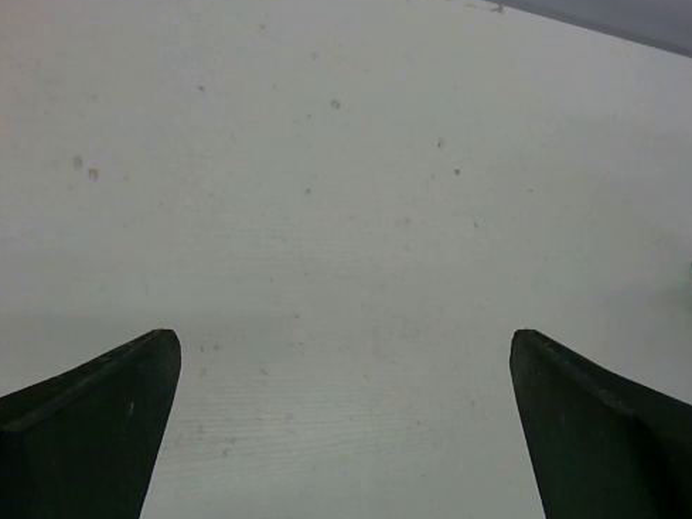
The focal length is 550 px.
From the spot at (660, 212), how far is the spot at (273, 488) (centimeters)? 43.8 centimeters
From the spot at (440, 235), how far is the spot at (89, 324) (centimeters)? 24.3 centimeters
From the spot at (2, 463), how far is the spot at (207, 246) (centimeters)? 27.3 centimeters
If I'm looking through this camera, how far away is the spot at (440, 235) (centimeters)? 41.3 centimeters
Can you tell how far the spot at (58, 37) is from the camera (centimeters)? 37.1 centimeters
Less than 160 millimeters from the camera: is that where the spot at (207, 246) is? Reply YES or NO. NO
